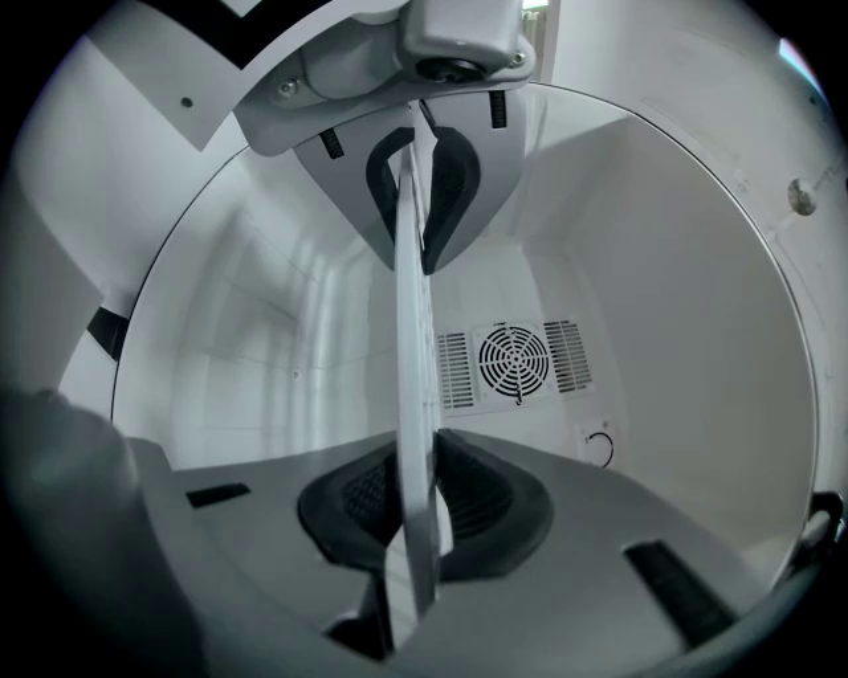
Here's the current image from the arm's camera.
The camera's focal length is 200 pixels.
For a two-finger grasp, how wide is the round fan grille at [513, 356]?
It's about 8.7 cm across.
